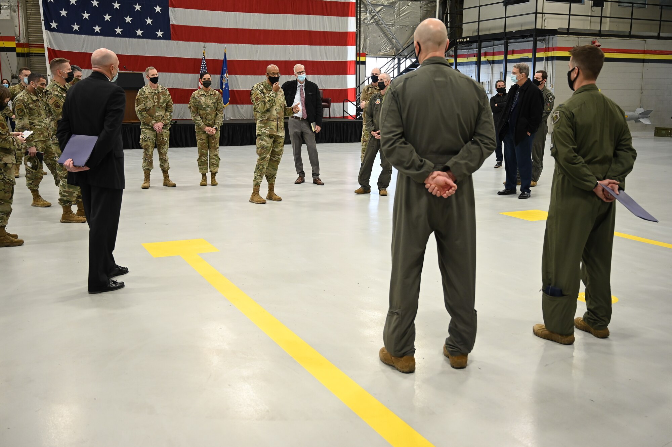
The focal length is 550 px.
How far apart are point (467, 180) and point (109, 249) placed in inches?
107

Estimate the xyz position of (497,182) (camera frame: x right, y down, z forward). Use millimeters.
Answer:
(2753, -697, 9297)

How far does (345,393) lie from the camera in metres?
2.55

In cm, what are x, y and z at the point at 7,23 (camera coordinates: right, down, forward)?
(-975, -595, 1620)

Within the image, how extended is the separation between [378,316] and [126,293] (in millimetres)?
1841

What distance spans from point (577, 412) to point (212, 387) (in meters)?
1.66

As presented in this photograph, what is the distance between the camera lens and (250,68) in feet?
55.6

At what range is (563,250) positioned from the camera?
2963 millimetres

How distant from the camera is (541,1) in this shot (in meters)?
17.9

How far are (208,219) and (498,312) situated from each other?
3841 millimetres

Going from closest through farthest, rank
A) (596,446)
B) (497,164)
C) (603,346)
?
(596,446)
(603,346)
(497,164)

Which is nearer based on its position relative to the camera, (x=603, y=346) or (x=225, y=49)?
(x=603, y=346)

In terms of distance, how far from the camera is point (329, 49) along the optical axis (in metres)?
17.9

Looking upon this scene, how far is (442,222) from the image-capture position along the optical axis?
103 inches

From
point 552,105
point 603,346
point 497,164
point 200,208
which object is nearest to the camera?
point 603,346

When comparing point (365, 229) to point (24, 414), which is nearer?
point (24, 414)

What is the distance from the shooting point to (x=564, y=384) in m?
2.64

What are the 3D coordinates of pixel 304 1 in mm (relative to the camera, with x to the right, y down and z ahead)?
(-993, -7104, 17453)

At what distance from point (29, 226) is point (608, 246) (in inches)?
225

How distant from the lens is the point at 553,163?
40.9 feet

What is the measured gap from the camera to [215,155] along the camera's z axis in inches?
347

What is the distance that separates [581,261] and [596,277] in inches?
9.7

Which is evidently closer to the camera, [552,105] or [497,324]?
[497,324]
